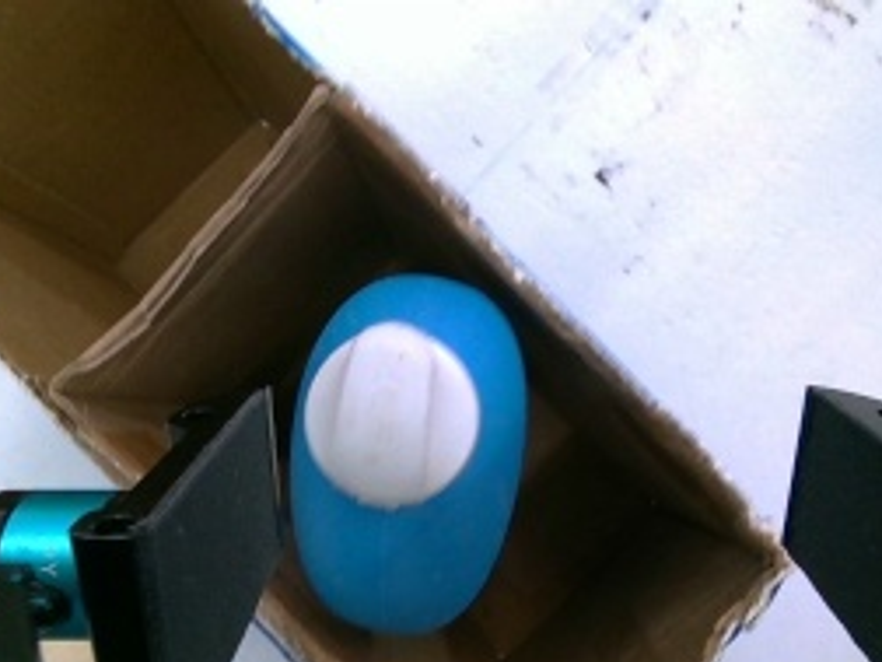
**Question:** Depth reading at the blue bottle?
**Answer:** 13.7cm

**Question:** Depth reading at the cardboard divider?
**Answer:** 19.4cm

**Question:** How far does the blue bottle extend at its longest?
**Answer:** 8.2cm

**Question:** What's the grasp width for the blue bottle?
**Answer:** 4.9cm

